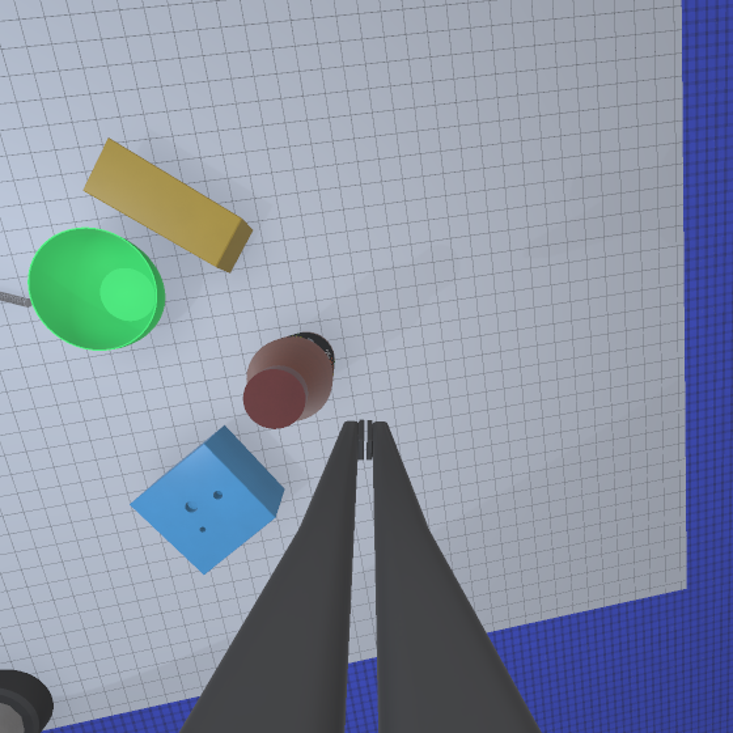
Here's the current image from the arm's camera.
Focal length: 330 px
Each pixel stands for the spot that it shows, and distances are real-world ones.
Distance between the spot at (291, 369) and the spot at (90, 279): 25 centimeters
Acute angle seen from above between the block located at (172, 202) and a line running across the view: 30°
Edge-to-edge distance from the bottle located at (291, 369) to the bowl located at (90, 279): 10 centimeters
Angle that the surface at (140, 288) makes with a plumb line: 90°
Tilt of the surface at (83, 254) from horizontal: 58°
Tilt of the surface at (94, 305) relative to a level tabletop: 41°
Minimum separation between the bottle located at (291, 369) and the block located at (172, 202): 8 centimeters
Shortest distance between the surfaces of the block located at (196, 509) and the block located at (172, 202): 15 centimeters
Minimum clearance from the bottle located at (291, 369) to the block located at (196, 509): 8 centimeters
